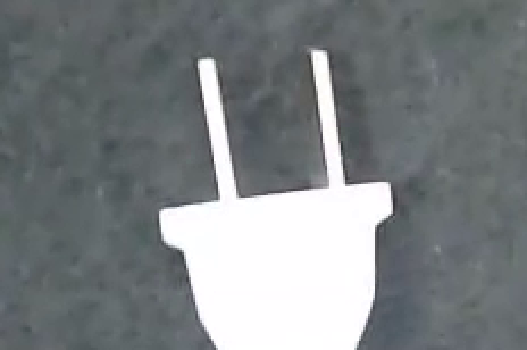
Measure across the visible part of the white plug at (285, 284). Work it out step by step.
Actual span ≈ 2.1 cm
Opposite edges: (200, 322), (375, 246)
Span in the image = √((375 - 200)² + (322 - 246)²) = 191 px
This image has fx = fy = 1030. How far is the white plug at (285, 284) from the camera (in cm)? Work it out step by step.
Distance from the camera = focal length · actual span / span in the image = 1030 · 2.1 / 191 = 11.3 cm
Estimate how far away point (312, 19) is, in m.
0.113
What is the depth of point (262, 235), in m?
0.107
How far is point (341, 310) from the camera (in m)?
0.110
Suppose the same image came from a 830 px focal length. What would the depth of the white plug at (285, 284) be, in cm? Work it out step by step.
Distance from the camera = focal length · actual span / span in the image = 830 · 2.1 / 191 = 9.1 cm
